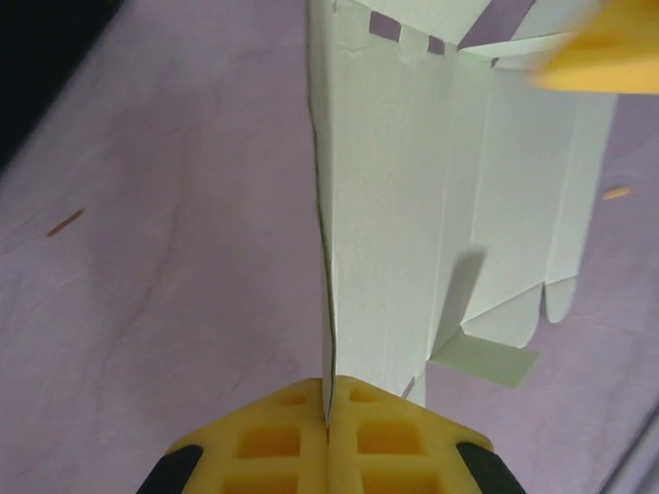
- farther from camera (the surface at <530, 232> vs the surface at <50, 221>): the surface at <50, 221>
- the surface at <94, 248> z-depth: 36.1 centimetres
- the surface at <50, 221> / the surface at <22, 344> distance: 11.1 centimetres
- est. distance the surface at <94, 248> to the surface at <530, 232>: 35.2 centimetres
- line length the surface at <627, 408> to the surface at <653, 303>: 8.1 centimetres
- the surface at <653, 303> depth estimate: 30.3 centimetres
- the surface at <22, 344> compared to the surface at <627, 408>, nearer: the surface at <627, 408>
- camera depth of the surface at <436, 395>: 30.4 centimetres
